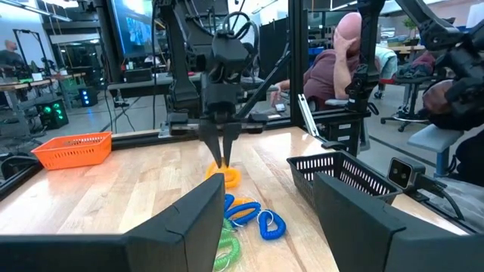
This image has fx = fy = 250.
The blue keychain at column 269, row 234 less wide than 10 millimeters? (Y/N)
=> N.
Of the orange-yellow keychain at column 231, row 173 and the blue keychain at column 269, row 234, which one is farther from the camera?
=> The orange-yellow keychain.
how far is the blue keychain at column 269, row 234 from the orange-yellow keychain at column 231, row 173 in real life
Report lengths in millimetres.
=> 176 millimeters.
